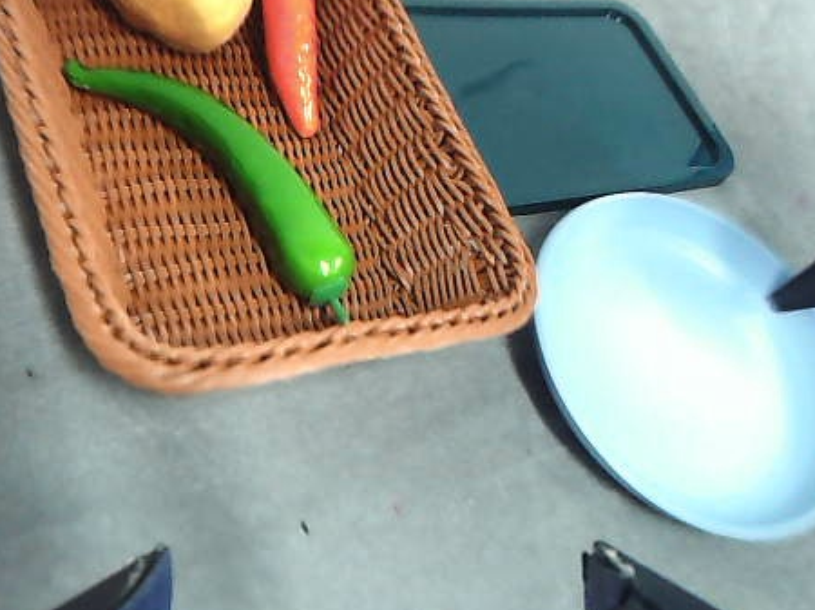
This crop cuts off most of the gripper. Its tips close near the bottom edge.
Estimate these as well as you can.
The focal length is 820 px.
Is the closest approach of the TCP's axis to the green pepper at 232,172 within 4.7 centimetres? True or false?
false
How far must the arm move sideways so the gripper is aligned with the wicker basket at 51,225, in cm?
left by 11.5 centimetres
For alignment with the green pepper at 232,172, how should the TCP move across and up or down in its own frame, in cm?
left by 6.7 centimetres, then up by 4.0 centimetres
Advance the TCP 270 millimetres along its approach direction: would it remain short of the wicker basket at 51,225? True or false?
false
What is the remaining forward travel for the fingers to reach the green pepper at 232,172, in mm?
271 millimetres
